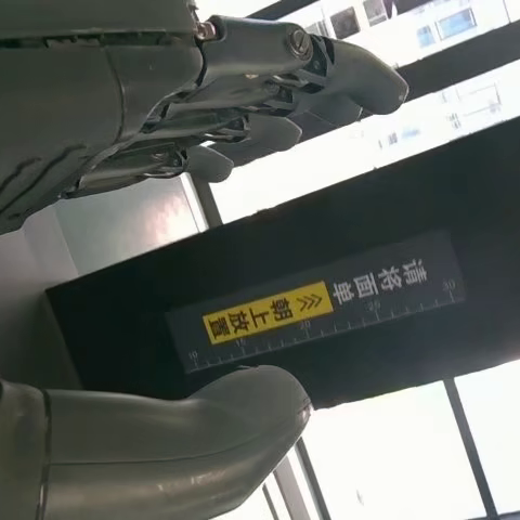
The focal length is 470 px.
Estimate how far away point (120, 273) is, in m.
0.325
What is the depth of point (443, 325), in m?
0.276
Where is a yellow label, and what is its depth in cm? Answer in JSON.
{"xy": [298, 303], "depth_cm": 29.6}
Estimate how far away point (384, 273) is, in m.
0.280
